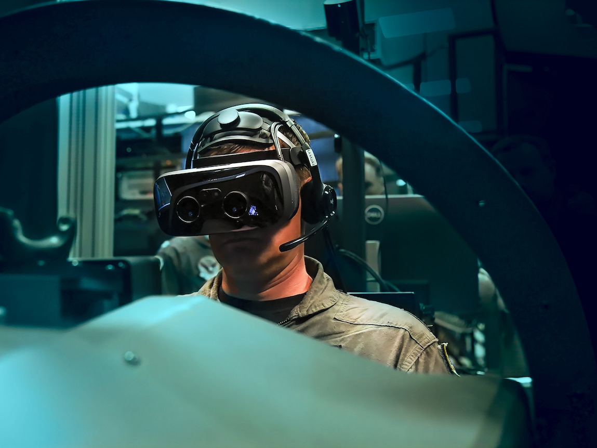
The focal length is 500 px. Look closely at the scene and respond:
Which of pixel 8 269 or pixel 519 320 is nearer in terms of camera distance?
pixel 519 320

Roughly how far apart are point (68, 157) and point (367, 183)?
111 centimetres

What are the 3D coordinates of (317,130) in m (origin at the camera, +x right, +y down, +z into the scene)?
(0.05, -0.24, 1.28)

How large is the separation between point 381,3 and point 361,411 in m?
0.87

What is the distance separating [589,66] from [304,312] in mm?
687

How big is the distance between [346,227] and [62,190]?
1.08m

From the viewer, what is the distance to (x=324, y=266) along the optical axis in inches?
49.0

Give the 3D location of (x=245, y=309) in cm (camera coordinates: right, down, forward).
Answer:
(-11, 17, 100)

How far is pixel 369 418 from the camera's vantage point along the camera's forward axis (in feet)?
1.00

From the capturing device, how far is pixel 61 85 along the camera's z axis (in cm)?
40

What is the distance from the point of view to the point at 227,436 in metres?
0.29

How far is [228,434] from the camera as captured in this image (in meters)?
0.29

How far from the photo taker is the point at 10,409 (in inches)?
11.4

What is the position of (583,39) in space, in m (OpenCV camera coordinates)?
(0.35, -0.23, 0.61)

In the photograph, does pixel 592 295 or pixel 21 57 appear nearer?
pixel 21 57

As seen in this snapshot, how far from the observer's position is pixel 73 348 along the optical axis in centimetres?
31

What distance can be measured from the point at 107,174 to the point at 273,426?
5.90ft

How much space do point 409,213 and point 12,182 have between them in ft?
3.71

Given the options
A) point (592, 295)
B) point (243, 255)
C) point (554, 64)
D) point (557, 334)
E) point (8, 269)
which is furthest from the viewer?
point (243, 255)

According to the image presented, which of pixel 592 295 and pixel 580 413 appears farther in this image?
pixel 592 295

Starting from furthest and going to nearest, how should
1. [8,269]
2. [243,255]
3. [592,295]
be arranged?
[243,255] → [8,269] → [592,295]

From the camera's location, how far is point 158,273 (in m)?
1.12

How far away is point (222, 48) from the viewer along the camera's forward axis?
0.35 meters
